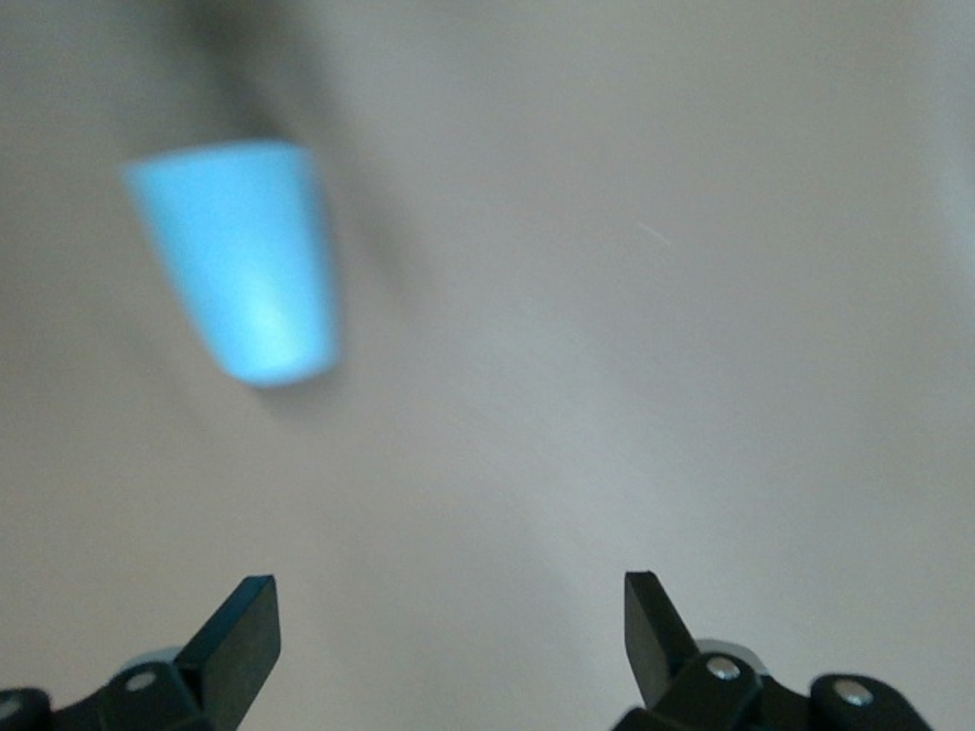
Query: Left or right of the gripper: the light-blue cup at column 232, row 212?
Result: Easy: left.
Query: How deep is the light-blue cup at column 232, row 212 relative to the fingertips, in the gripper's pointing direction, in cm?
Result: Still 10.3 cm.
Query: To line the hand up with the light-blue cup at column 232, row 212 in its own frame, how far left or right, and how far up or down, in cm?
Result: You'd move 9.9 cm to the left and 11.6 cm up.
